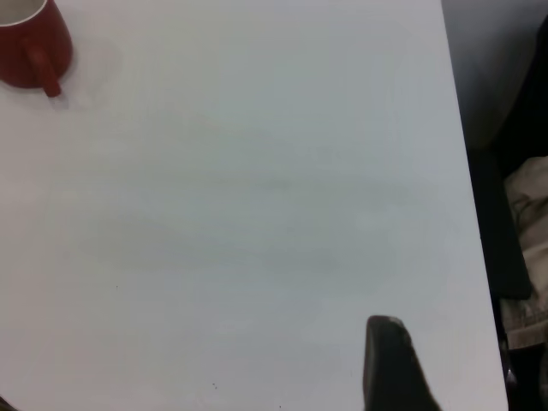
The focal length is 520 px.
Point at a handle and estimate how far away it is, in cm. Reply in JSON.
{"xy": [40, 63], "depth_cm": 53.0}
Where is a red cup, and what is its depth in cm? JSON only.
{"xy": [35, 38], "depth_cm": 52.6}
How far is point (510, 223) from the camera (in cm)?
80.3
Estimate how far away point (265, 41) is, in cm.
64.8
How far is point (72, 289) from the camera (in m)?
0.475
